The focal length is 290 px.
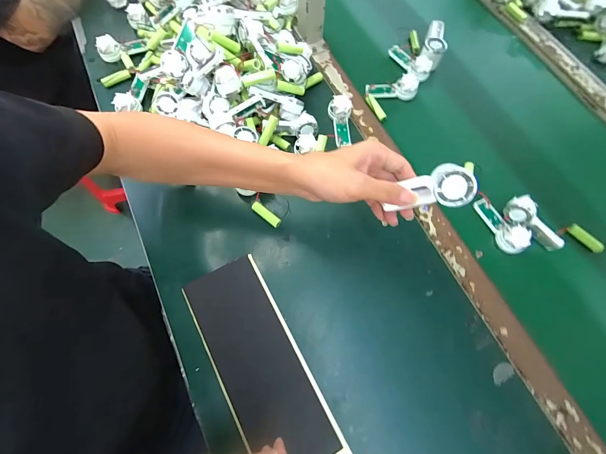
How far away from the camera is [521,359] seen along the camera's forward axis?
396mm

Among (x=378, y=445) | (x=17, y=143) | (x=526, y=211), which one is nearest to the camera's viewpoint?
(x=17, y=143)

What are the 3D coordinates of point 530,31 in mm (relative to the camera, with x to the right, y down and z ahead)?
(495, -425, 629)

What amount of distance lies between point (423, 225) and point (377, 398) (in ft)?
0.85

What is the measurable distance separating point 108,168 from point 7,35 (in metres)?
0.49

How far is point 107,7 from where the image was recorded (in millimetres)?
623

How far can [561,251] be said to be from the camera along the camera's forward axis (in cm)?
46.5

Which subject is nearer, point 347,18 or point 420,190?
point 420,190

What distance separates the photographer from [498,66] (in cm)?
65.2

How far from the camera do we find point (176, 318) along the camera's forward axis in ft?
1.31

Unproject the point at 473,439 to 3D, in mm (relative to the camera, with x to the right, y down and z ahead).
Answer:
(211, 263, 359)

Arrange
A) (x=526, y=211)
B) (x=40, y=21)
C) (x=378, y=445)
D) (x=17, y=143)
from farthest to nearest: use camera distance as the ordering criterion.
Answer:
(x=40, y=21) > (x=526, y=211) > (x=378, y=445) > (x=17, y=143)

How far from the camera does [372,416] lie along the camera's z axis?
376 mm

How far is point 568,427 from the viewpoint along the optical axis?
1.216 feet

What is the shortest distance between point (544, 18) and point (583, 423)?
74.7cm

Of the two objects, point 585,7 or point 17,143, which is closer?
point 17,143

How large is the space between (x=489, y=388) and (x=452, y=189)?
0.28 meters

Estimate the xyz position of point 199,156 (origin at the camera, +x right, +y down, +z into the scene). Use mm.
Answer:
(-121, -82, 339)

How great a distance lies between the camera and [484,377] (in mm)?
386

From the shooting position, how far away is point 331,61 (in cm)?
58.1

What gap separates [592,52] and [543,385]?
0.70 metres

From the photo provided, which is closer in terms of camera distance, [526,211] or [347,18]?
[526,211]

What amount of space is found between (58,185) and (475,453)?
55.1cm
